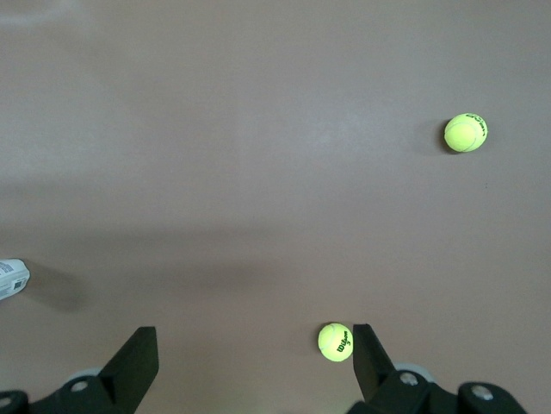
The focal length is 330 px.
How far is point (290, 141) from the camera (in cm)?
63.0
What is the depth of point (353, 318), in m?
0.669
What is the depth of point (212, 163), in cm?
64.1
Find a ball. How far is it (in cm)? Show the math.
Location: (466, 133)
Edges: (457, 115), (474, 149)
Size in pixels = √((474 − 457)² + (149 − 115)²) = 38 px
Physical size ≈ 6.6 cm
Depth = focal length × physical size ÷ size in pixels = 330 × 6.6 ÷ 38 = 57.3 cm
